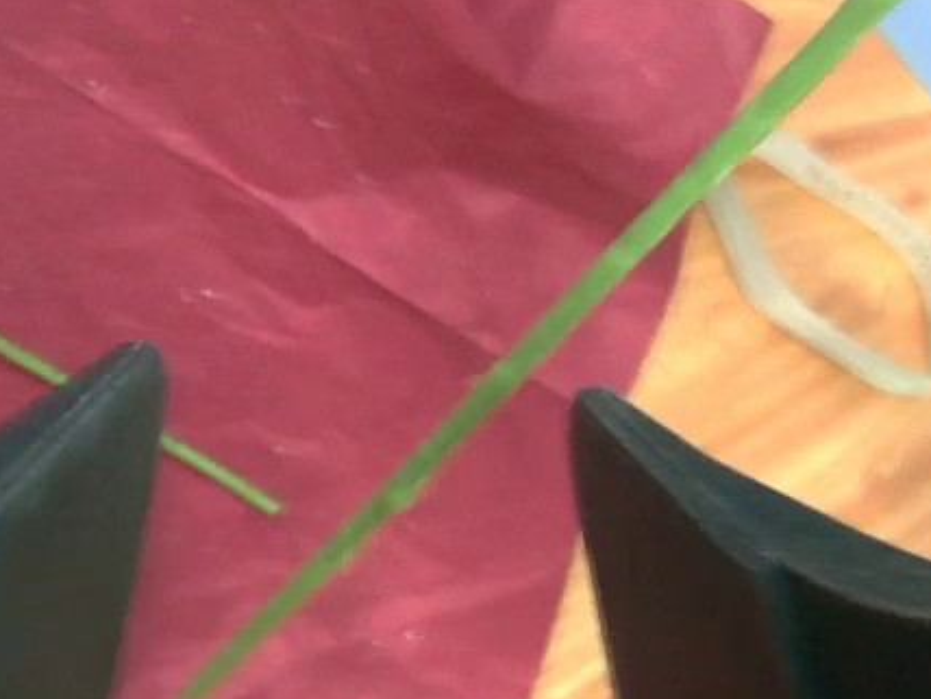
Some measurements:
Moving forward 60 centimeters along where it's aimed, does the hand stay short of the paper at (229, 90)? no
Which side of the fingers is the paper on, and how far over? Report lengths in centimetres. Tell me briefly. Looks like 7.1 centimeters to the left.
